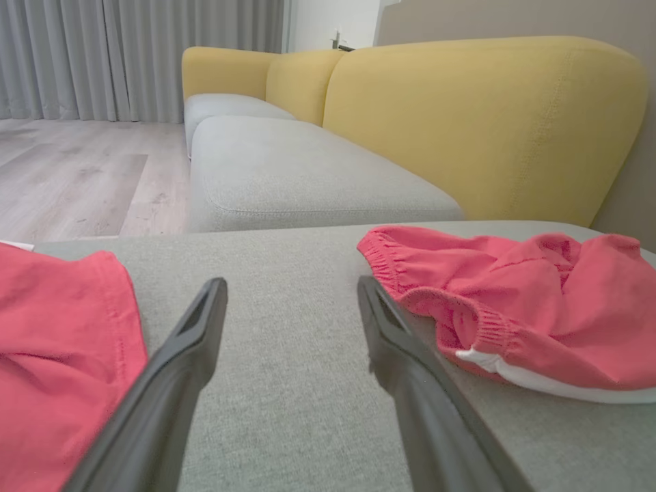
camera range to the yellow backrest at (468, 115) - 82.7 centimetres
point (162, 256) or point (145, 196) nearer camera - Point (162, 256)
spatial distance point (80, 36) to the yellow backrest at (468, 115) - 331.8 centimetres
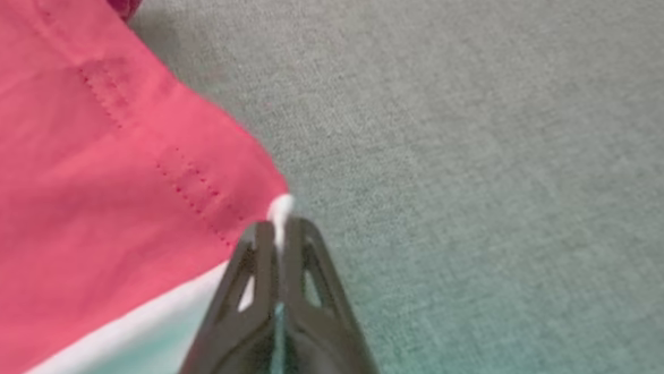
camera range to point (284, 173) - 15.1 centimetres
point (375, 129) or point (49, 142) nearer camera - Point (49, 142)
spatial distance point (466, 1) to point (284, 173) - 9.9 centimetres
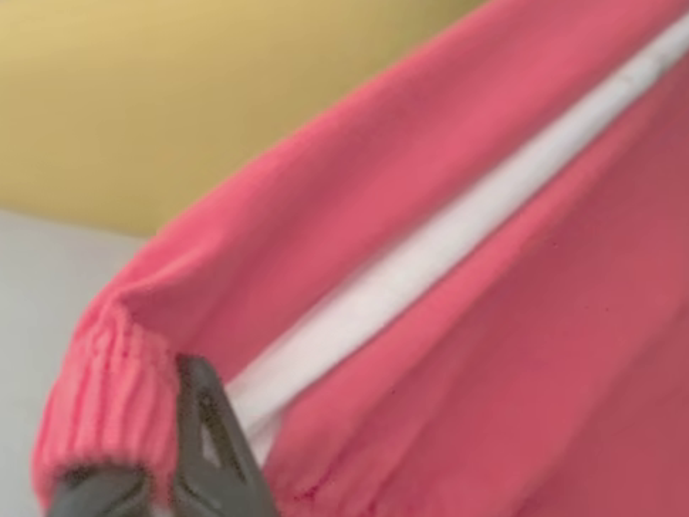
camera range to point (155, 43) - 85.7 centimetres
point (127, 233) or point (47, 287) nearer camera - Point (47, 287)
spatial distance point (155, 43) to point (47, 287) - 33.2 centimetres
